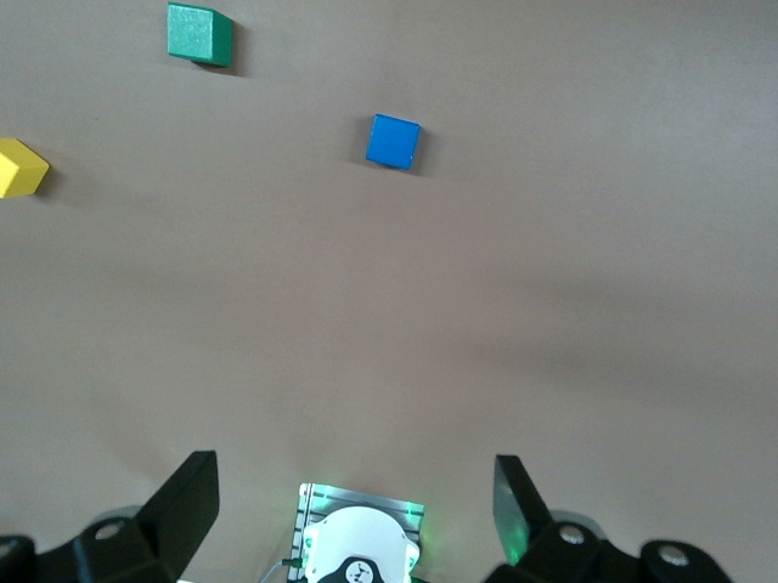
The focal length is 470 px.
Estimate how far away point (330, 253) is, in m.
0.608
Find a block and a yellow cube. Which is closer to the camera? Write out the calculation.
Block: at (198, 30), depth: about 48.3 cm
Yellow cube: at (22, 169), depth: about 54.8 cm
Depths: 48.3 < 54.8
Closer: block
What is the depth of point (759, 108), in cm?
52.5
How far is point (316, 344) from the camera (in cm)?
65.3
